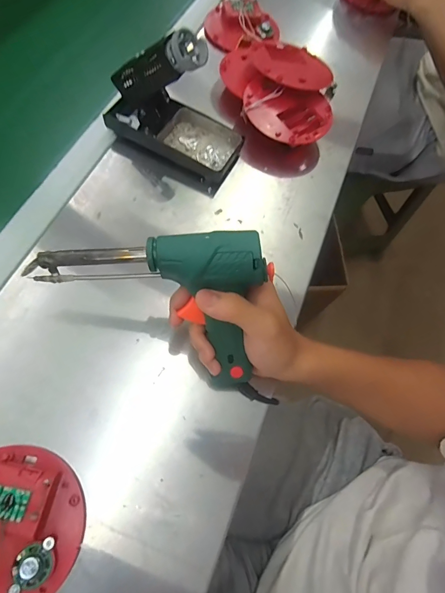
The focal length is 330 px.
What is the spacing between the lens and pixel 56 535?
0.269m

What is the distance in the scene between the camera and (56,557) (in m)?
0.263

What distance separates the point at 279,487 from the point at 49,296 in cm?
36.5

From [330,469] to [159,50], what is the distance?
522mm

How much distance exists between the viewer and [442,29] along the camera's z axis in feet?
1.848

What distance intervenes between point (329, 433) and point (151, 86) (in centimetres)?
51.0

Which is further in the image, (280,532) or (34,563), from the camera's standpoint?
(280,532)

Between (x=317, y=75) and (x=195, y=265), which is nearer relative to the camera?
(x=195, y=265)

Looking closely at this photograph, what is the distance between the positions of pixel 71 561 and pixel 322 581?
25.1 cm

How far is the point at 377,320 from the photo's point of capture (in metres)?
1.279

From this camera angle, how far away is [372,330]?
127.3cm

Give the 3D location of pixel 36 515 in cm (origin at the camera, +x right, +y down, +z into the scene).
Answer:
(-14.5, 17.2, 26.1)

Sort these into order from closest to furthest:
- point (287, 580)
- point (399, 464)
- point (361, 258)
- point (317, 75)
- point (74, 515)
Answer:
point (74, 515) < point (287, 580) < point (399, 464) < point (317, 75) < point (361, 258)

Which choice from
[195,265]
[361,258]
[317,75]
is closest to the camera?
[195,265]

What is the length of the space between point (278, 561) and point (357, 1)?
886mm

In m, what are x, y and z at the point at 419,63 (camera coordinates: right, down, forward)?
(0.453, -0.535, 0.767)

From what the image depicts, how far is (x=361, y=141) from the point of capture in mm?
761

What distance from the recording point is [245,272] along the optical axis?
0.826 ft

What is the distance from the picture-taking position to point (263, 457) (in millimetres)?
440

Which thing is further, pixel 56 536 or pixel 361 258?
pixel 361 258

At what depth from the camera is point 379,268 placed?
1.274 meters

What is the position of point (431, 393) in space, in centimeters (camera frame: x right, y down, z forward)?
(21.6, 10.0, 34.5)

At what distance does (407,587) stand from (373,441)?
0.208m
